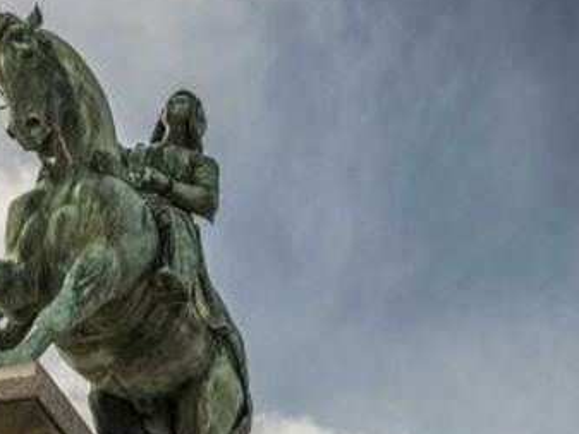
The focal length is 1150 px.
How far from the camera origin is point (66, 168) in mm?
7099

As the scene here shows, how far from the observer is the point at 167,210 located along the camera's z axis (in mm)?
7804

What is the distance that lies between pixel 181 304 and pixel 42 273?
1.00m

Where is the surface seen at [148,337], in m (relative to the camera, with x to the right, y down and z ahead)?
(-0.93, 0.79, 7.51)

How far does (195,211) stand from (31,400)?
3927 mm

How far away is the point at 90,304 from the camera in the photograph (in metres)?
6.52

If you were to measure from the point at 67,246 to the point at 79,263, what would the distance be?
0.28 meters

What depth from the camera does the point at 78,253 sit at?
22.3ft

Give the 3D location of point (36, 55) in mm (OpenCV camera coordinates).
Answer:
(-1485, -952, 6742)

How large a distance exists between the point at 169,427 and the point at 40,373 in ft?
10.9

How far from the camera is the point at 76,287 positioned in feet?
21.1

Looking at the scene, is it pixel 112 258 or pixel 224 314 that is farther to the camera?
pixel 224 314

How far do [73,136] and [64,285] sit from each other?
3.38 ft

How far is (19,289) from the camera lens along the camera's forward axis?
692 centimetres

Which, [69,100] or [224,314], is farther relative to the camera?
[224,314]

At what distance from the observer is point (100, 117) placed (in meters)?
7.18

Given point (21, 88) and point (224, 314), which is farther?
point (224, 314)

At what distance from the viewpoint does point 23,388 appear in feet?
15.8

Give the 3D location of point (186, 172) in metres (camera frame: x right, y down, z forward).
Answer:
(-0.81, -0.35, 9.00)

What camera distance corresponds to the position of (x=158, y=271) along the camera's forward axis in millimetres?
7268

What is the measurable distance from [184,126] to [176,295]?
2.47 metres
